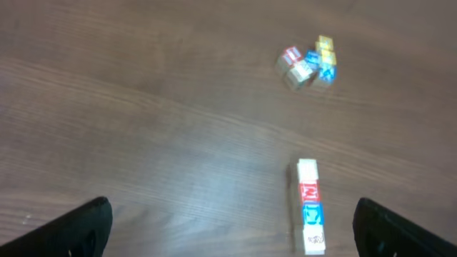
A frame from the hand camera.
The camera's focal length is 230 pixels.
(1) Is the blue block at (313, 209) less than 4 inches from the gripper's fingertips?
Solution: No.
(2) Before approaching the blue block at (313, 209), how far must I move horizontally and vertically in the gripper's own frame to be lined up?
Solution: 4.6 inches to the right; 6.7 inches down.
